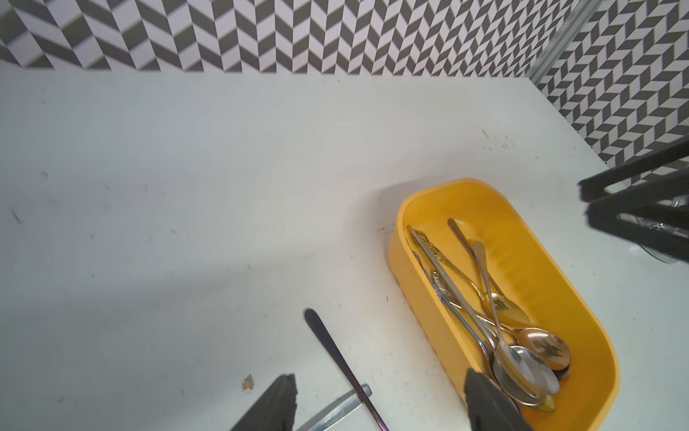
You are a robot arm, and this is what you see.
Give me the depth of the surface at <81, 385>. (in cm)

20.0 cm

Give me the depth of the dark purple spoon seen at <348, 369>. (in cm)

22.9 cm

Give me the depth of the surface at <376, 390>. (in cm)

22.7 cm

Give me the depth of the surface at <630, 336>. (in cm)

31.4 cm

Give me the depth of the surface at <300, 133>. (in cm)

39.1 cm

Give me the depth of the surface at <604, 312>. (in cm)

32.7 cm

